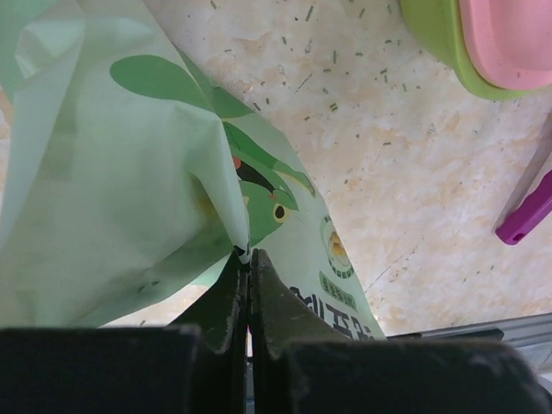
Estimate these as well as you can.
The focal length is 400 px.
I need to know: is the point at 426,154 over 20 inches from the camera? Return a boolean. False
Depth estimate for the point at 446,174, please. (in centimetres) About 41.2 centimetres
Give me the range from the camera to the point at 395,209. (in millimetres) About 405 millimetres
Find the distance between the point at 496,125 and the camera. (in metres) About 0.407 metres
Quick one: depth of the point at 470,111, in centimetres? About 38.2 centimetres
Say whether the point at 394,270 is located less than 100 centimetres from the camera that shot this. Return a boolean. True
